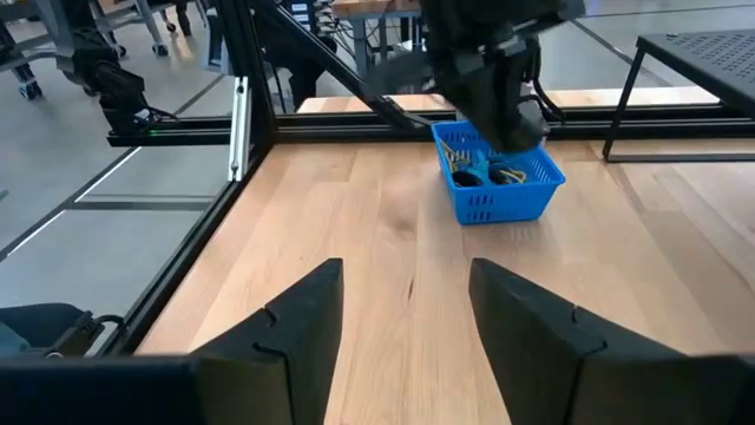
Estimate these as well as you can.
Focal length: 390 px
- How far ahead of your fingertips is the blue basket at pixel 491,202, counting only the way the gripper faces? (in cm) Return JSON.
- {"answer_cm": 27.5}
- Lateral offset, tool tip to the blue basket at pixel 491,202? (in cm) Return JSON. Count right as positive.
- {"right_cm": 10.7}
